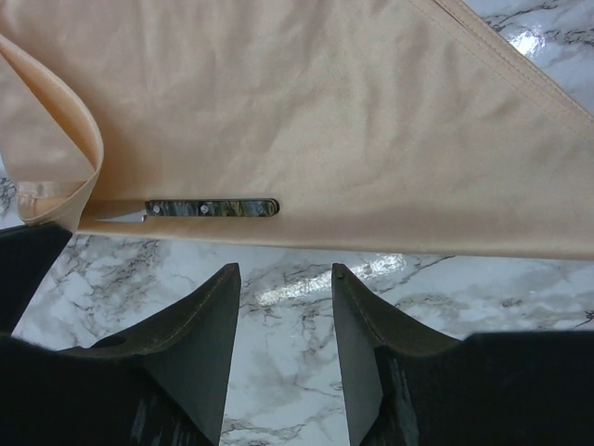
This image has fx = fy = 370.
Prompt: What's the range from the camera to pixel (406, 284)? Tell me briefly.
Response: Pixel (406, 284) sits 23.9 cm from the camera.

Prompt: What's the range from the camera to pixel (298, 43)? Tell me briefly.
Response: Pixel (298, 43) sits 22.2 cm from the camera.

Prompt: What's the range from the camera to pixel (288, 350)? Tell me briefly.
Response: Pixel (288, 350) sits 28.9 cm from the camera.

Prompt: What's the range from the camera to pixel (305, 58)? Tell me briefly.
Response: Pixel (305, 58) sits 22.3 cm from the camera.

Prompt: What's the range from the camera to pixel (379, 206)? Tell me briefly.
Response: Pixel (379, 206) sits 23.1 cm from the camera.

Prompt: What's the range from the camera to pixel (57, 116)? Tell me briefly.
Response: Pixel (57, 116) sits 26.4 cm from the camera.

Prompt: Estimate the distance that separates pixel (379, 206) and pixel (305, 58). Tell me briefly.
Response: The segment joining pixel (379, 206) and pixel (305, 58) has a length of 10.3 cm.

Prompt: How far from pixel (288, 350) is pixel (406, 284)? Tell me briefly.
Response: In the real scene, pixel (406, 284) and pixel (288, 350) are separated by 11.1 cm, point to point.

